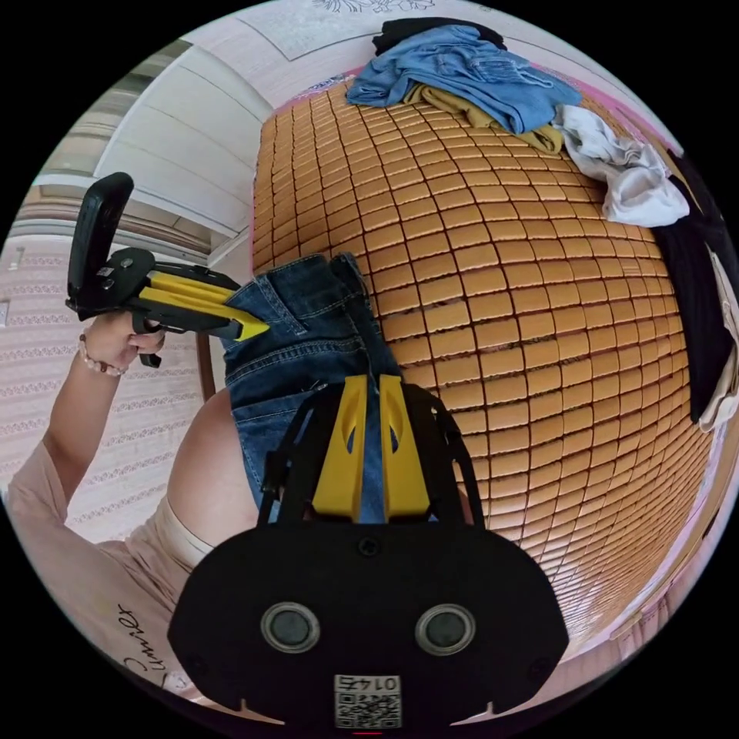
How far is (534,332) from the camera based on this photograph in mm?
147

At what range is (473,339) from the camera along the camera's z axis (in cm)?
16.3

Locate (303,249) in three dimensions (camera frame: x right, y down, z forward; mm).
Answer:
(-74, -137, 200)

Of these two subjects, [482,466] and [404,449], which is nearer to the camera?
[404,449]

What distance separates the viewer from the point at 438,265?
164 millimetres

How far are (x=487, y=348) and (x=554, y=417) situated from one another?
9.0 cm

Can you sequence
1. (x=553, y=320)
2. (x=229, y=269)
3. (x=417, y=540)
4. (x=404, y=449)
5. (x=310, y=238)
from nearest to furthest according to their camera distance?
(x=417, y=540), (x=404, y=449), (x=553, y=320), (x=310, y=238), (x=229, y=269)

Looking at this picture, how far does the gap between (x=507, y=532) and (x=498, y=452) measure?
4.08 inches

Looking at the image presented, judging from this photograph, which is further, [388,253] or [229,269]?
[229,269]

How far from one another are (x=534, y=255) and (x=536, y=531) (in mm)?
279

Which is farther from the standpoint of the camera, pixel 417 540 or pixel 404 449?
pixel 404 449

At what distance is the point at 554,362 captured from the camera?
14.4 cm

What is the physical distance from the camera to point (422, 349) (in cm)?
17.6

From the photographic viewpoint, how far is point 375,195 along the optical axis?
0.17 meters

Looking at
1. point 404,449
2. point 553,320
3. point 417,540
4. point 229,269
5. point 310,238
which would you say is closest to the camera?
point 417,540

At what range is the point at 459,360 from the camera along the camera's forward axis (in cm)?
16.8

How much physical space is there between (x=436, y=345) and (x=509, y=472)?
0.444 feet

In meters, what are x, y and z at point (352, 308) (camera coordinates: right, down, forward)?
(-0.017, -0.057, 0.171)

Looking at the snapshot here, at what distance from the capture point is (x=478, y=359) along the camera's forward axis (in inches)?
6.45

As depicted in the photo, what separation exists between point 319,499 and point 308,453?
18mm

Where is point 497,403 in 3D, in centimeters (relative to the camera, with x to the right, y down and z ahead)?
(10.5, 2.2, 16.2)

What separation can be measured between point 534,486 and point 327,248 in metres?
0.31

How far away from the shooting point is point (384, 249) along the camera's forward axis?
176 mm
